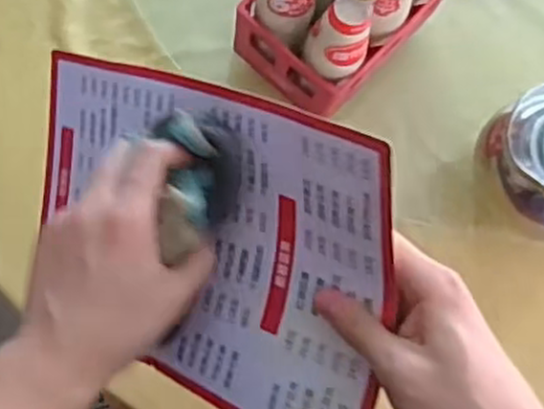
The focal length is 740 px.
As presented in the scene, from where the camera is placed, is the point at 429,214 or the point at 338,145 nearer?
the point at 338,145

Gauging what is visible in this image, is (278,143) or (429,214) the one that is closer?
(278,143)

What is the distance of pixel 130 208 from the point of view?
406 millimetres

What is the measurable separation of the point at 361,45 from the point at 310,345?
330mm

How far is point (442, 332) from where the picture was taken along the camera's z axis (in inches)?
15.54

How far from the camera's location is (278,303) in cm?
45.9

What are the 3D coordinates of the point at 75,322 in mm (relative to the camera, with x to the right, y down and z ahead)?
(-106, 63, 393)

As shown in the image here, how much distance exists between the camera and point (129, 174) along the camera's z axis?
419 mm

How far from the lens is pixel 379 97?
2.770 feet

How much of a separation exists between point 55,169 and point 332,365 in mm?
249

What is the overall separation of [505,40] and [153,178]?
602mm

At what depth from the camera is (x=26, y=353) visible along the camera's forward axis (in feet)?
1.28

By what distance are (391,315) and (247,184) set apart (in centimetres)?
11.1

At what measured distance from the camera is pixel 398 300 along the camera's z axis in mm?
416

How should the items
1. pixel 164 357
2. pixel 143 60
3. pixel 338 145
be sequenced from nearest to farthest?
pixel 338 145 → pixel 164 357 → pixel 143 60

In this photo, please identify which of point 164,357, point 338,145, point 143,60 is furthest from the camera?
point 143,60

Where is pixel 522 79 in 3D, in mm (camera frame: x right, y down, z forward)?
(278, -144, 881)

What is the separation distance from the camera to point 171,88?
18.57 inches

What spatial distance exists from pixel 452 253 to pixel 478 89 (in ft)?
0.64

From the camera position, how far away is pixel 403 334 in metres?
0.41

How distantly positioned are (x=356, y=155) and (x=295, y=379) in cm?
14.4

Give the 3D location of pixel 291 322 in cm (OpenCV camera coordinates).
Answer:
(0.9, 6.9, 45.5)

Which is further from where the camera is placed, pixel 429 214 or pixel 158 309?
pixel 429 214
